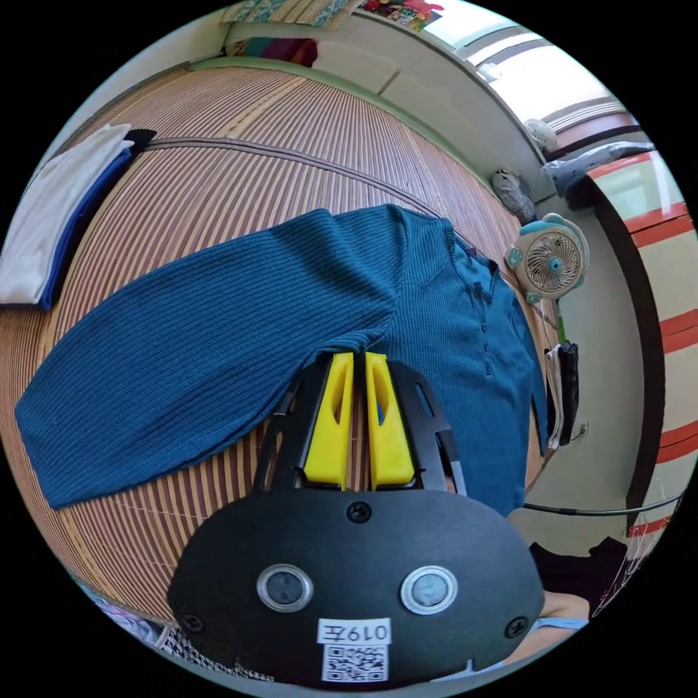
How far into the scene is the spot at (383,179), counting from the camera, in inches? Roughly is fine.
11 in, roughly.
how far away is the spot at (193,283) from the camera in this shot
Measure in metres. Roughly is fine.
Close to 0.13 m.
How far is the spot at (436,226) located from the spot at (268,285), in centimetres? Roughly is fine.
Approximately 28 cm.
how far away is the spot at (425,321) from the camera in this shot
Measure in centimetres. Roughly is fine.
Around 24 cm.
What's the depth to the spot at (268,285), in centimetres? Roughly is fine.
Somewhere near 16 cm.
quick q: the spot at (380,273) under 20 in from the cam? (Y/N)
Y
